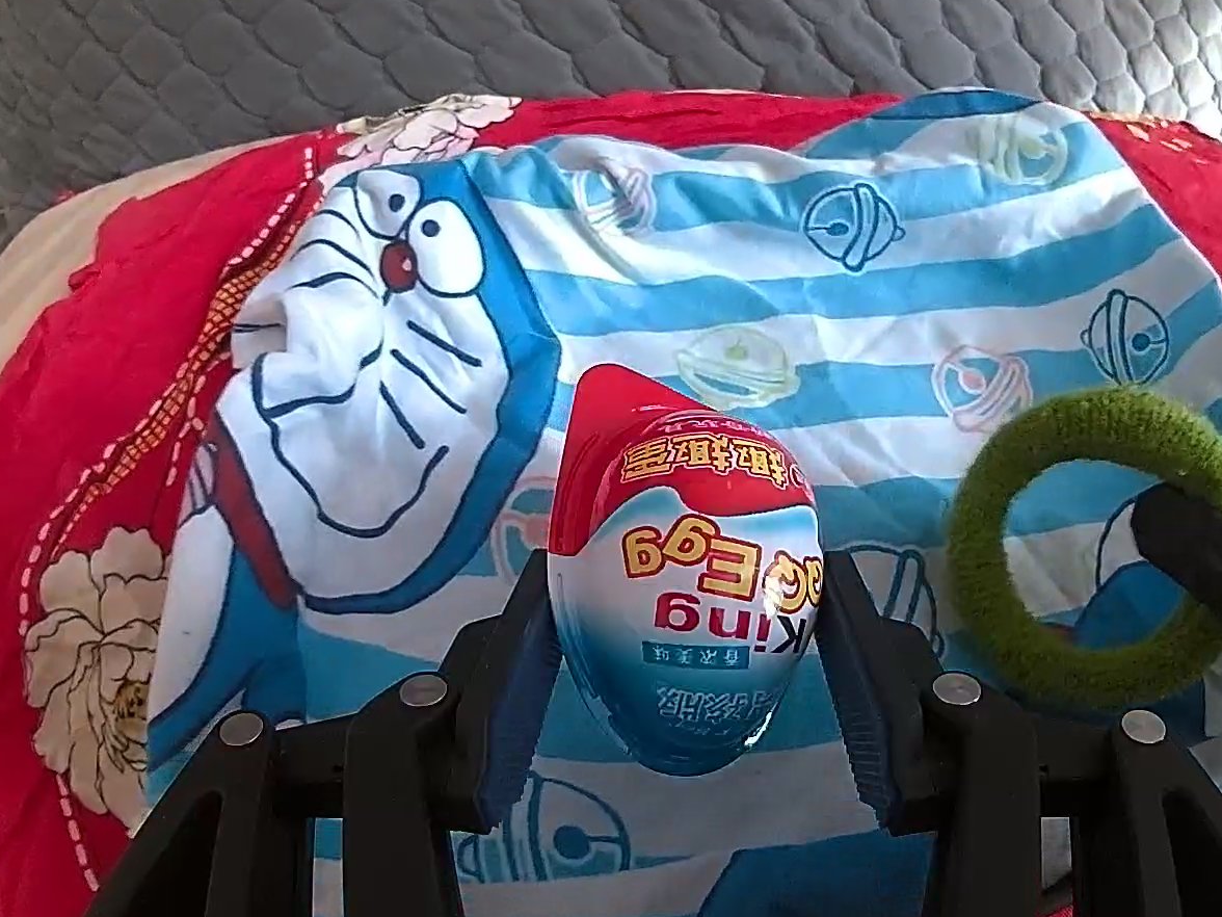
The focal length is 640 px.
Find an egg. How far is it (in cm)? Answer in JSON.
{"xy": [686, 552], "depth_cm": 9.1}
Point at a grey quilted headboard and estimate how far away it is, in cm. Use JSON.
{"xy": [230, 3], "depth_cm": 29.3}
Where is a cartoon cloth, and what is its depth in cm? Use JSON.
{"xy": [876, 290], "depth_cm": 22.0}
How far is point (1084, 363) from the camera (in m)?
0.20
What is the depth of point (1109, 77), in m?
0.42
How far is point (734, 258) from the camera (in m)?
0.22
